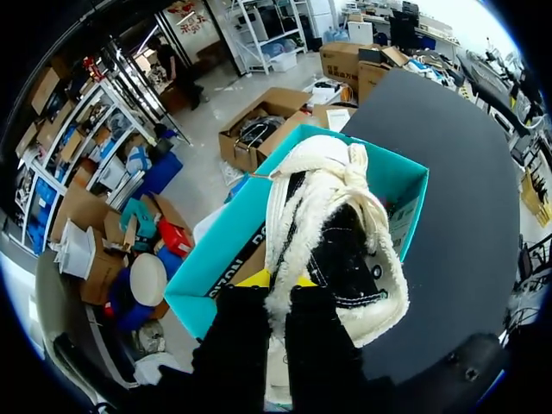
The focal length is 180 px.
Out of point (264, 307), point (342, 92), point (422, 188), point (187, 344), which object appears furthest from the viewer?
point (342, 92)

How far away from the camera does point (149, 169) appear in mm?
1520

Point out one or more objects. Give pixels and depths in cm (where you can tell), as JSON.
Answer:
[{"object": "shoe", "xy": [336, 234]}, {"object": "shoebox", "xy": [410, 185], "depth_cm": 22.3}]

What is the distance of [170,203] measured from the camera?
1.49m

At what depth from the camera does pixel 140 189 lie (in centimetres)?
149.9

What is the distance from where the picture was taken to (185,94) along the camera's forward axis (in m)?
2.52

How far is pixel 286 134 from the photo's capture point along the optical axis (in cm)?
107.2

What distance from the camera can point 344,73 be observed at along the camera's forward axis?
56.66 inches

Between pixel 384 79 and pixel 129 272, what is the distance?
1881 millimetres

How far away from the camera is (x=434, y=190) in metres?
0.30

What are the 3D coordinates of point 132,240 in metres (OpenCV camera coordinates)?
(-1.000, 0.262, 0.939)

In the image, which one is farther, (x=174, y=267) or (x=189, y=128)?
(x=189, y=128)

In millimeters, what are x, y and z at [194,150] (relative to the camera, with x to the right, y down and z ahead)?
(-962, -597, 1893)

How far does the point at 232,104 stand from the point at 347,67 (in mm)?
1547

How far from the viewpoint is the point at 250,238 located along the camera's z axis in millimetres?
297

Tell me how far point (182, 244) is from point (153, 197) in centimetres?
57.5

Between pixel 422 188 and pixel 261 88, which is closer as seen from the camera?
pixel 422 188

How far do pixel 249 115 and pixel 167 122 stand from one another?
144.3cm
